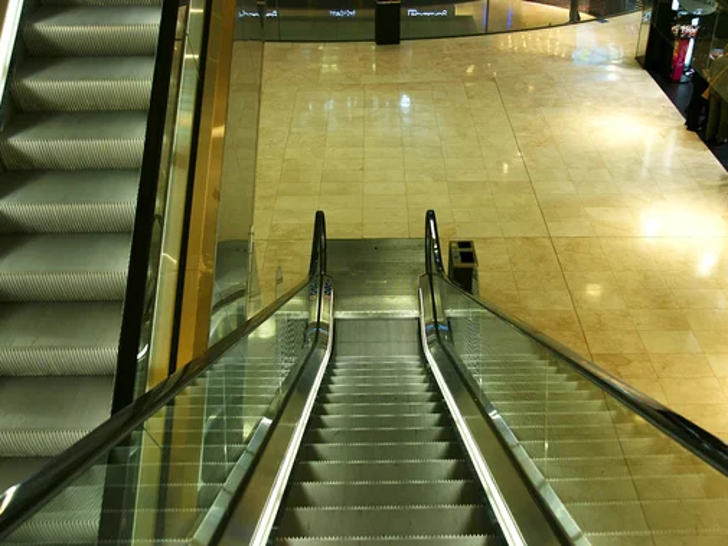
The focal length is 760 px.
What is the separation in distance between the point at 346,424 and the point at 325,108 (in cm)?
902

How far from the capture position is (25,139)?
414 cm

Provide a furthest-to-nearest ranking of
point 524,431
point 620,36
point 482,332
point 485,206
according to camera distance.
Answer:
point 620,36, point 485,206, point 482,332, point 524,431

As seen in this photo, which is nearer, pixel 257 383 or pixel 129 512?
pixel 129 512

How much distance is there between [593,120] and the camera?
12795 mm

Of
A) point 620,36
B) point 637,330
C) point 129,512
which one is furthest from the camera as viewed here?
point 620,36

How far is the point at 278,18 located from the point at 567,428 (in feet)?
50.1

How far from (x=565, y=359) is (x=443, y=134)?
9657 millimetres

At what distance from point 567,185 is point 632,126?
251 cm

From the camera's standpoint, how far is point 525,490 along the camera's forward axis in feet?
11.3

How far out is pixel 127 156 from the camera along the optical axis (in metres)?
4.26

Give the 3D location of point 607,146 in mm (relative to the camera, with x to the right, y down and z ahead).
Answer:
(3833, -1996, 11990)

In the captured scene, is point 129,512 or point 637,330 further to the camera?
point 637,330

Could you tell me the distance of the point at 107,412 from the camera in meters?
3.47

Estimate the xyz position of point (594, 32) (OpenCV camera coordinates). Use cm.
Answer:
(511, -533, 1689)

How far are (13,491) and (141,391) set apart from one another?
1808 millimetres

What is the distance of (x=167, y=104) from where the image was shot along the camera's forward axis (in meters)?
3.98

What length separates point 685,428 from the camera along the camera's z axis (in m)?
2.08

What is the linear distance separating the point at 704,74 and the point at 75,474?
1239 cm

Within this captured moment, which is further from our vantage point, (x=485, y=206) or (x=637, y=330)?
(x=485, y=206)

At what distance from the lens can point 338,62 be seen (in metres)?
15.3

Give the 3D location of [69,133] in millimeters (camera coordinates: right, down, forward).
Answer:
(-1630, -775, 4245)

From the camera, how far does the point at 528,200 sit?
417 inches
